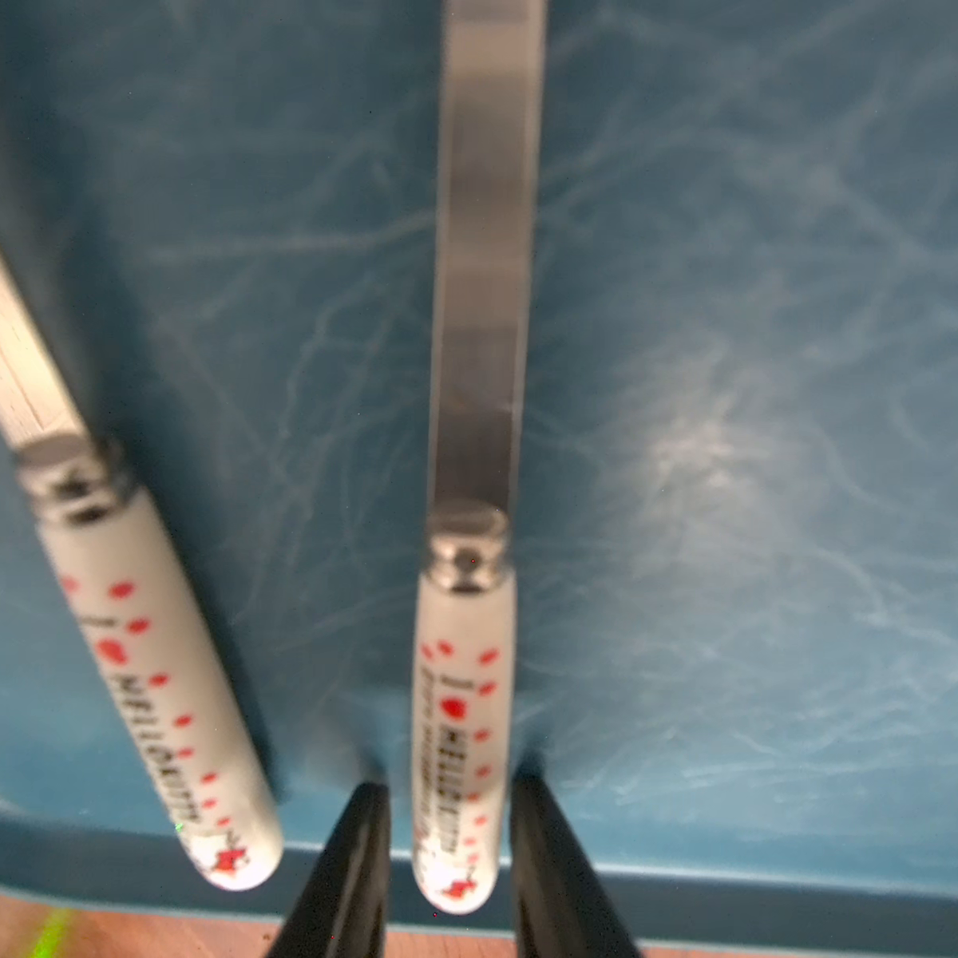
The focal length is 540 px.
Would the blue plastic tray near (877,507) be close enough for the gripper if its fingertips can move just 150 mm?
yes
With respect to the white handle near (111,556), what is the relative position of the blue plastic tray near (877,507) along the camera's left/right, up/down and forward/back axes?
80 mm right, 5 mm up, 2 mm forward
